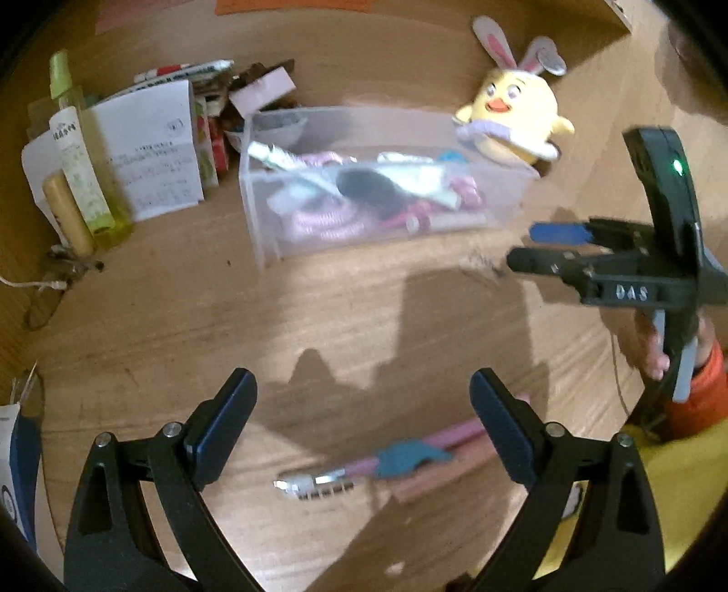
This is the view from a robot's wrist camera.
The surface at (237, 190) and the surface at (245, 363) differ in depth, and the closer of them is the surface at (245, 363).
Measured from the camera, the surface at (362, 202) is 188mm away.
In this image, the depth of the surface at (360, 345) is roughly 169mm.
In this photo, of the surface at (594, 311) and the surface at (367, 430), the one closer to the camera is the surface at (367, 430).
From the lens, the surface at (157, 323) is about 159mm away.
